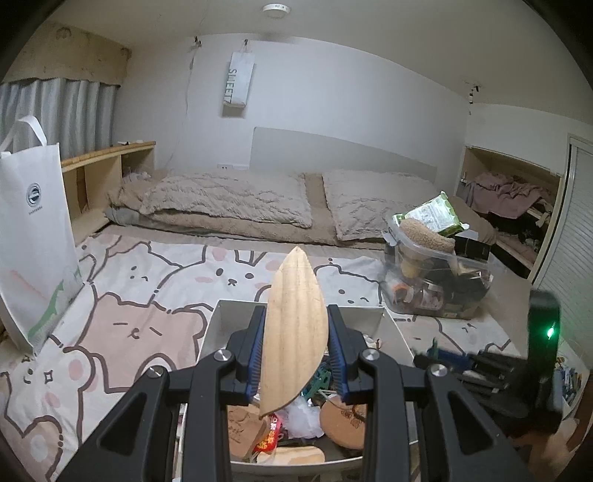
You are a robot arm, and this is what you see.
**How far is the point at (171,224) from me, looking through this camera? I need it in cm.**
74.8 centimeters

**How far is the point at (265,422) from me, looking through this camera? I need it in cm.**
22.3 centimeters

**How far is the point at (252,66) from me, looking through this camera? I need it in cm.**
79.2 centimeters

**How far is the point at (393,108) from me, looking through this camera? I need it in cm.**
101.9 centimeters

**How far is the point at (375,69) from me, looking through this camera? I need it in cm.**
89.7 centimeters

